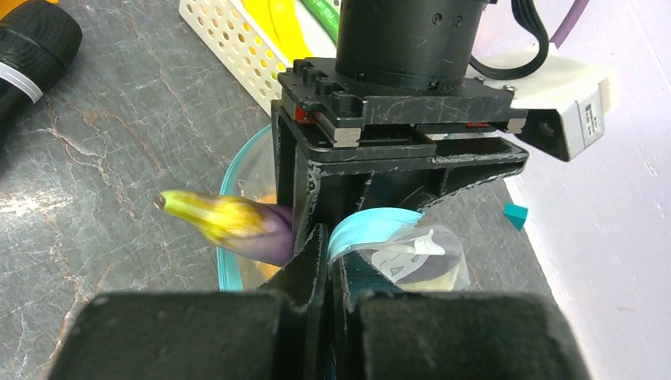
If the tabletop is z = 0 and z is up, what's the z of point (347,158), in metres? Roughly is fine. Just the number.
0.22
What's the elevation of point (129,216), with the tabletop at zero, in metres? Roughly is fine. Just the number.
0.00
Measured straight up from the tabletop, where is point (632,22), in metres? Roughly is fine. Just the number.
0.23
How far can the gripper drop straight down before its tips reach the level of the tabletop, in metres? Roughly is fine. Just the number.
0.18
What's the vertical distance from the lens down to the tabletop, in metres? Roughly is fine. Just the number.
0.31
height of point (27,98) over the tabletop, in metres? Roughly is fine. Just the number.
0.03
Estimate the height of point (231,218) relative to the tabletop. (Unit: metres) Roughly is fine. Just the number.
0.16
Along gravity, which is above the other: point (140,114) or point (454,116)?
point (454,116)
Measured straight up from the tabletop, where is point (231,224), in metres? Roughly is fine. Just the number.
0.16
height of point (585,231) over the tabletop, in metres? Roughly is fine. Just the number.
0.08
